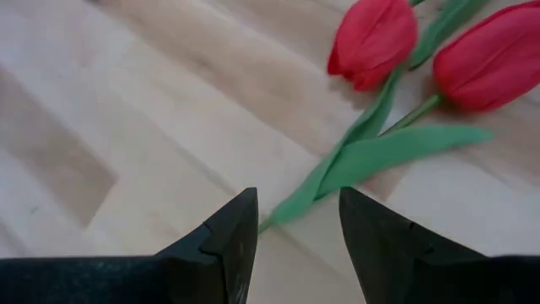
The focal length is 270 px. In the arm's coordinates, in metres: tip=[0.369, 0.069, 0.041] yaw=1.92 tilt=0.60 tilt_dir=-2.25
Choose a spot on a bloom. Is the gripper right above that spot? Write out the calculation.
Bloom: pixel (375, 35)
Spot straight below the gripper: (316, 197)
Error right in the picture: about 0.032 m
Error up in the picture: about 0.073 m
Picture right, in the arm's axes = (cos(yaw), sin(yaw)) = (cos(1.92), sin(1.92)) = (-0.342, 0.940)
Picture up, in the arm's axes = (-sin(yaw), cos(yaw)) = (-0.940, -0.342)
Move = error right * picture right + error up * picture up = 0.032 * (-0.342, 0.940) + 0.073 * (-0.940, -0.342) = (-0.080, 0.005) m
Target = tip + move = (0.369, 0.069) + (-0.080, 0.005) = (0.289, 0.074) m
Length of the move = sqrt((-0.080)^2 + 0.005^2) = 0.080 m
Lined up (within 0.02 m)? 0.080 >= 0.02, so no
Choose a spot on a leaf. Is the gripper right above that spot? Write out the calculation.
Leaf: pixel (369, 155)
Spot straight below the gripper: (316, 197)
Error right in the picture: about 0.026 m
Error up in the picture: about 0.020 m
Picture right, in the arm's axes = (cos(yaw), sin(yaw)) = (cos(1.92), sin(1.92)) = (-0.342, 0.940)
Picture up, in the arm's axes = (-sin(yaw), cos(yaw)) = (-0.940, -0.342)
Move = error right * picture right + error up * picture up = 0.026 * (-0.342, 0.940) + 0.020 * (-0.940, -0.342) = (-0.028, 0.018) m
Target = tip + move = (0.369, 0.069) + (-0.028, 0.018) = (0.341, 0.087) m
Length of the move = sqrt((-0.028)^2 + 0.018^2) = 0.033 m
Lined up (within 0.02 m)? 0.033 >= 0.02, so no
